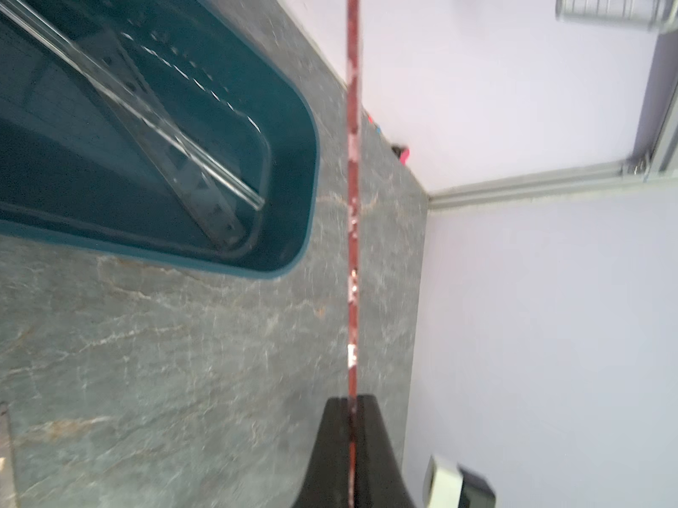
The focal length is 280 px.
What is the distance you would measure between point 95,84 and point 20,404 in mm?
189

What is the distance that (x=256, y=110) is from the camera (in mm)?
274

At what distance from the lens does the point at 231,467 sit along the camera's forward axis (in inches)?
10.65

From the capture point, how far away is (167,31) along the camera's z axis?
0.677 feet

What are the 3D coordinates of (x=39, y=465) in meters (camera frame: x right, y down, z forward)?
(-0.180, 0.119, 0.175)

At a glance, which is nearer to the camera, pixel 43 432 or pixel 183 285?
pixel 43 432

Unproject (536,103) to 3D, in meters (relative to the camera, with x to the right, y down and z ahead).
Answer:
(0.298, -0.213, 0.425)

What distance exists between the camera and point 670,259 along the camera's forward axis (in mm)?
439

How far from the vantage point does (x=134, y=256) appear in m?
0.157

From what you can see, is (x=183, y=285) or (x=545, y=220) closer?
(x=183, y=285)

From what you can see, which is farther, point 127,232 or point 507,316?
point 507,316

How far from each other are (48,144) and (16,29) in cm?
5.9

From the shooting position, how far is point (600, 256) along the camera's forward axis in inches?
19.20

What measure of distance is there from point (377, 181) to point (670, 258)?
47.2cm

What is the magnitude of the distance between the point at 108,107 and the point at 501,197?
25.53 inches

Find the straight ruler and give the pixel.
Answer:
(351, 221)

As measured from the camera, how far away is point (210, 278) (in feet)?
0.846

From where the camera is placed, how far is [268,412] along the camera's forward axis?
30.4 cm
